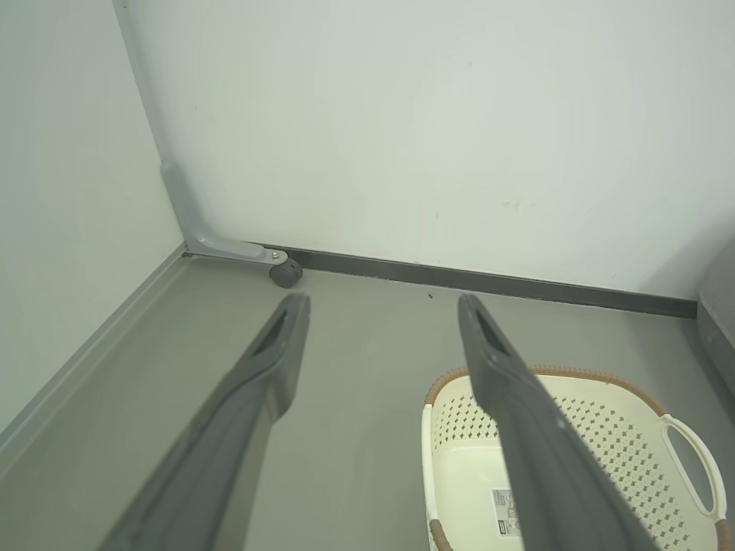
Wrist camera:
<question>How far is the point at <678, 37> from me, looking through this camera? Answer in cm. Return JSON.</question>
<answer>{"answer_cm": 46.4}</answer>
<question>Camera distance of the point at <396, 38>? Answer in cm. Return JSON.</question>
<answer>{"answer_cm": 53.7}</answer>
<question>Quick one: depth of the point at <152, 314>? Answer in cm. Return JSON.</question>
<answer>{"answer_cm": 71.2}</answer>
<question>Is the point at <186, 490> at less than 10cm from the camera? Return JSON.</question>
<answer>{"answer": true}</answer>
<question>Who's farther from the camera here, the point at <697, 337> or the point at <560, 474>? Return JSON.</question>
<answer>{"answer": "point at <697, 337>"}</answer>
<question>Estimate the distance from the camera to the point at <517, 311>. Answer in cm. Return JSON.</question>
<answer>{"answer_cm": 73.9}</answer>
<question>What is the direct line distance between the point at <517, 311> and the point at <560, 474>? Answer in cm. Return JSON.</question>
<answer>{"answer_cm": 72.6}</answer>
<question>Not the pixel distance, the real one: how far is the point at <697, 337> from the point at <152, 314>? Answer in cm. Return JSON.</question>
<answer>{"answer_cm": 106.3}</answer>
